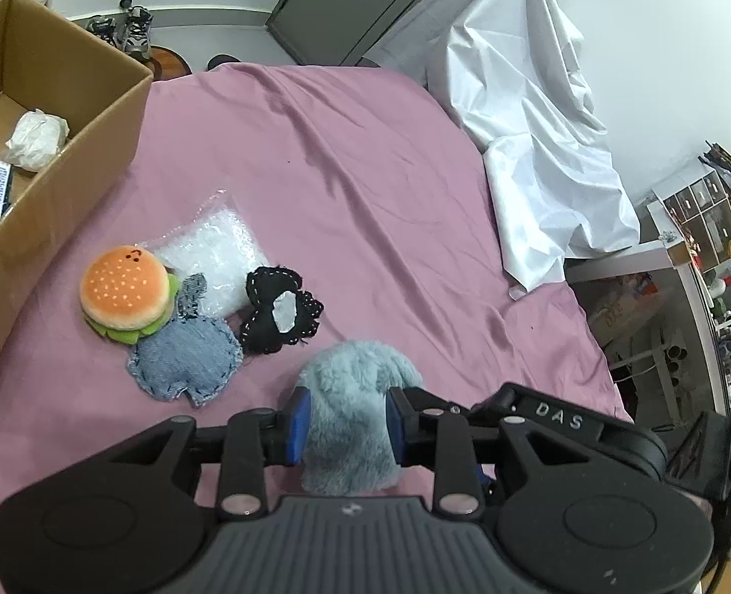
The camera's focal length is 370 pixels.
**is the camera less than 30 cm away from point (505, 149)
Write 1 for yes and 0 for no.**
0

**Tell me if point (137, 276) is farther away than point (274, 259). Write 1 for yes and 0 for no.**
0

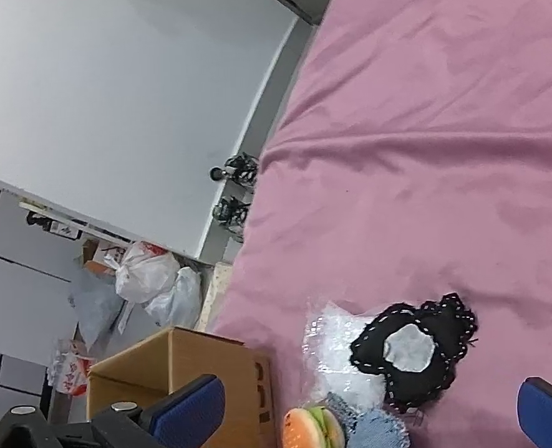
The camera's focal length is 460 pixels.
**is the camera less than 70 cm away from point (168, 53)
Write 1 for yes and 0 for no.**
0

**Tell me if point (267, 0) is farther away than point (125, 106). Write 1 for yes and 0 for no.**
1

